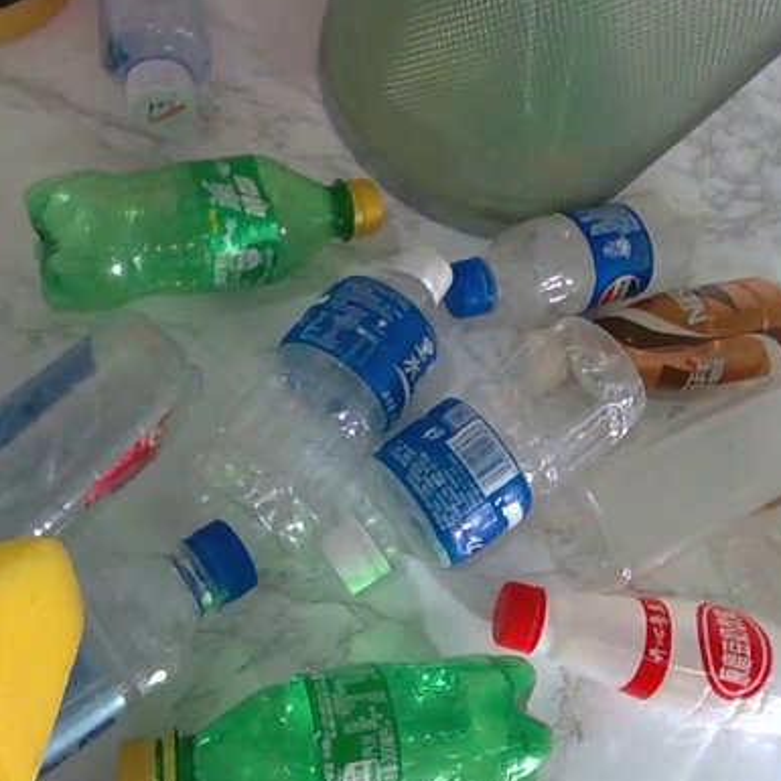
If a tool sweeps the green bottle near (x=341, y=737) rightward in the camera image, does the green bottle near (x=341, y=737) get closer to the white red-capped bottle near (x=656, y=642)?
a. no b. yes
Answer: b
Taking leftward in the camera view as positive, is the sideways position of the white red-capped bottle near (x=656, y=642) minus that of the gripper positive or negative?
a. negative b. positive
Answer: a
